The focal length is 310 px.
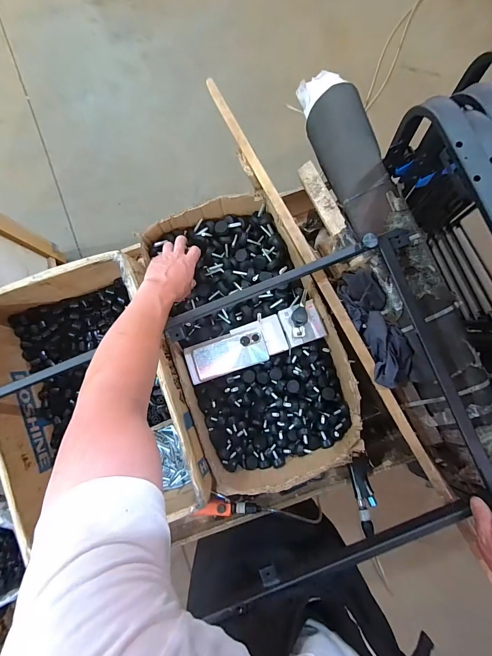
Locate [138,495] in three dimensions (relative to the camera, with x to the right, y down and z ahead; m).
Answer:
(-0.096, 0.149, 0.274)

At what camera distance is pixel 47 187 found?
1610 millimetres

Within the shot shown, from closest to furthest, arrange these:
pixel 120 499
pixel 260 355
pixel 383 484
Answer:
pixel 120 499
pixel 260 355
pixel 383 484

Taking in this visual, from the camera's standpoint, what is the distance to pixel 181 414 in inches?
22.86

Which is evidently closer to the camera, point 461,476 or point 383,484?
point 461,476

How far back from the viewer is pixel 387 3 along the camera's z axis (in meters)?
1.549

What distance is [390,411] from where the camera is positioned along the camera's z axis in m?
0.570

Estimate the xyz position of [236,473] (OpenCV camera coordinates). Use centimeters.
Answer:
(-2.2, 31.7, 67.3)

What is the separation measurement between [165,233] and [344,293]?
408mm

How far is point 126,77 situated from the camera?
1.663 metres

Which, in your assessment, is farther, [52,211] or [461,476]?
[52,211]

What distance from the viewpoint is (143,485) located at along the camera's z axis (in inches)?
11.17

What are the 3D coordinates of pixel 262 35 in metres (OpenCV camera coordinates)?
(0.086, -1.491, 1.571)

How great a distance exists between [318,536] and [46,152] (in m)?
1.999

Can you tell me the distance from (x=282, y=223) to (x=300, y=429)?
17.15 inches

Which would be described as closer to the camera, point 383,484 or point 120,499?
point 120,499

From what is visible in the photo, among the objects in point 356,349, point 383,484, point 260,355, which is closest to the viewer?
point 356,349

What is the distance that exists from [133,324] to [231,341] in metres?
0.274

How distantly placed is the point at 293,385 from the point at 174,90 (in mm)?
1794

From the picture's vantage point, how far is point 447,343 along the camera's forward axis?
54.3 centimetres

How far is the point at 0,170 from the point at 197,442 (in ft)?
6.021

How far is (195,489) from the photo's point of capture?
0.558m

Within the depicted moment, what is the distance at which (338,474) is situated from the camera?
0.763 metres
